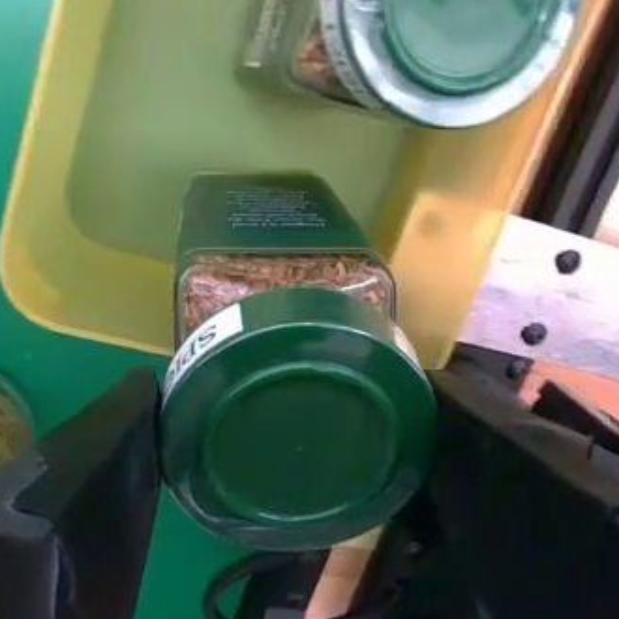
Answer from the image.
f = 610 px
Query: Is the green-lidded jar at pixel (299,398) too wide for the robot's fingers, which open to 0.019 m?
A. No
B. Yes
Result: B
Query: If the green-lidded jar were picked up and set down at the yellow tray at pixel (145,117), which way would it have moved across the image: left or right?
A. left
B. right
Result: A
Query: When the green-lidded jar is moved over to the yellow tray at pixel (145,117), does it end up farther from the camera or closer to it?
A. farther
B. closer
Result: A
Query: Looking at the frame, which way is the yellow tray at pixel (145,117) from the green-lidded jar, up or down?
A. down
B. up
Result: B
